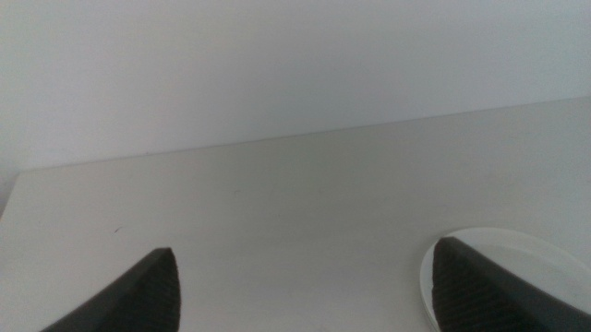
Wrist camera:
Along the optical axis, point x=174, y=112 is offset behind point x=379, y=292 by 17.4 cm.
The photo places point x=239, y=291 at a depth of 45.3 cm.
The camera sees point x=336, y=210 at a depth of 56.4 cm.
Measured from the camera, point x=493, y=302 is 8.6 cm away.
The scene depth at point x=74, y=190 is 58.4 cm.
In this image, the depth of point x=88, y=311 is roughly 8.4 cm.
